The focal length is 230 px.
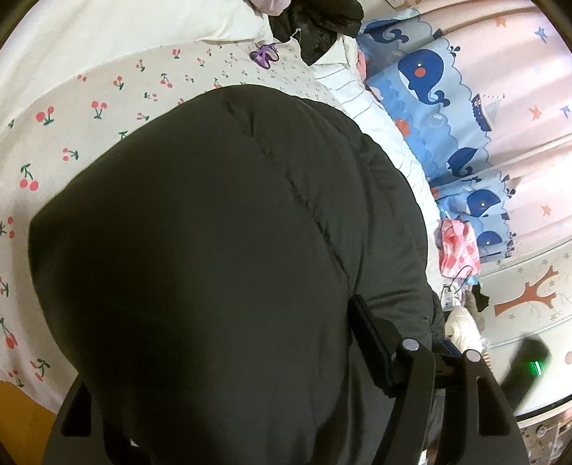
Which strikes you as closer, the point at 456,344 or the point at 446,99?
the point at 456,344

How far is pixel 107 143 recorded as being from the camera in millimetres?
106

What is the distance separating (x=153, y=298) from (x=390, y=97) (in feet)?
3.48

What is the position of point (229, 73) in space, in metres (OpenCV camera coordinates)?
(-0.072, -0.204, 0.239)

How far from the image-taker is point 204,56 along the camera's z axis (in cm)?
19.9

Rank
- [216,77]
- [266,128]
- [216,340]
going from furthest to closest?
[216,77], [266,128], [216,340]

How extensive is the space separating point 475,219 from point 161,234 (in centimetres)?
139.3

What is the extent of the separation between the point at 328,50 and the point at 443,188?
0.84 metres

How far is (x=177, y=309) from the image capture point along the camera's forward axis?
6.7 centimetres

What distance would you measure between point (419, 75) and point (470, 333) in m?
1.04

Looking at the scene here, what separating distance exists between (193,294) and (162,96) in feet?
0.57

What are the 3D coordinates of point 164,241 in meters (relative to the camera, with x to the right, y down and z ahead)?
(-0.043, 0.003, 0.074)

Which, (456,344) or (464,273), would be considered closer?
(456,344)

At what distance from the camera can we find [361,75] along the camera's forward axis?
0.75 m

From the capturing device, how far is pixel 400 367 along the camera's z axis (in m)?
0.06

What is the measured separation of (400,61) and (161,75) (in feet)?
3.13

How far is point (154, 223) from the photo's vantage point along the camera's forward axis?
0.07 meters

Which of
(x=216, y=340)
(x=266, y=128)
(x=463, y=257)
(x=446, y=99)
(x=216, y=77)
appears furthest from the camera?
(x=463, y=257)

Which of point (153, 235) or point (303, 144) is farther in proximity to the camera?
point (303, 144)

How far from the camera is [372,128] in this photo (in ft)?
2.17

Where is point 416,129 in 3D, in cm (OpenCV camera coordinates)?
(58.9, -47.2, 85.1)

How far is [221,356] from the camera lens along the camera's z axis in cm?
6.8

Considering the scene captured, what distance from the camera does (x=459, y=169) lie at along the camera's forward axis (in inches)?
36.82
